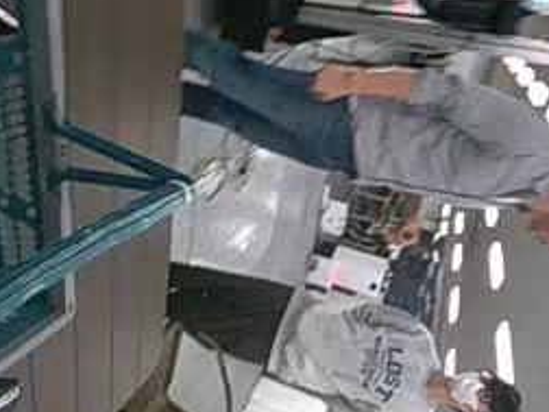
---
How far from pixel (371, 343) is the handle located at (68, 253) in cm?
194 centimeters
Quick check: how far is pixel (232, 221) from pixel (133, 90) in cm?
282 centimeters
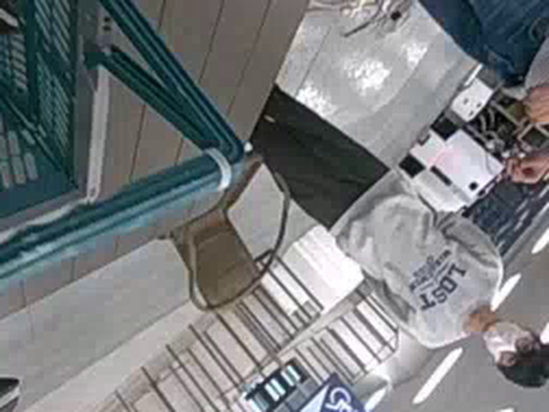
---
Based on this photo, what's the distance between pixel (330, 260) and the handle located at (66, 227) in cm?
540 centimeters
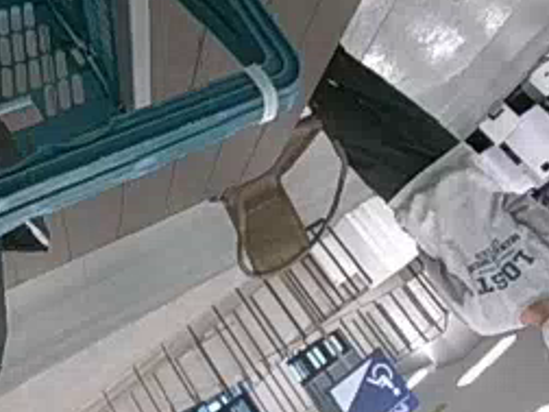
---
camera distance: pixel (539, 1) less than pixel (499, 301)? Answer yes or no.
No
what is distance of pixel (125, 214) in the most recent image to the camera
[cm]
72 centimeters
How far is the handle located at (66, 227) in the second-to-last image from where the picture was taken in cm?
15 centimeters
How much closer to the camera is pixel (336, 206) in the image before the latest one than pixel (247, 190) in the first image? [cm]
164 centimeters
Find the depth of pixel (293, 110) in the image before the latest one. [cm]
216 centimeters
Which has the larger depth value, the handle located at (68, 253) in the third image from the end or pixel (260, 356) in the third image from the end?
Pixel (260, 356) in the third image from the end
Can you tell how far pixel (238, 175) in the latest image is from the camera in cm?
87 centimeters
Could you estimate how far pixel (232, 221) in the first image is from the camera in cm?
346 centimeters
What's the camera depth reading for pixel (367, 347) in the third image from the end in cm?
199 centimeters
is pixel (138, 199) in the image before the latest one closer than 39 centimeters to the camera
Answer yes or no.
Yes
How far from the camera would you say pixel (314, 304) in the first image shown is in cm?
210 centimeters
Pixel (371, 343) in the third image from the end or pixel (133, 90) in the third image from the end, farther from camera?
Pixel (371, 343) in the third image from the end
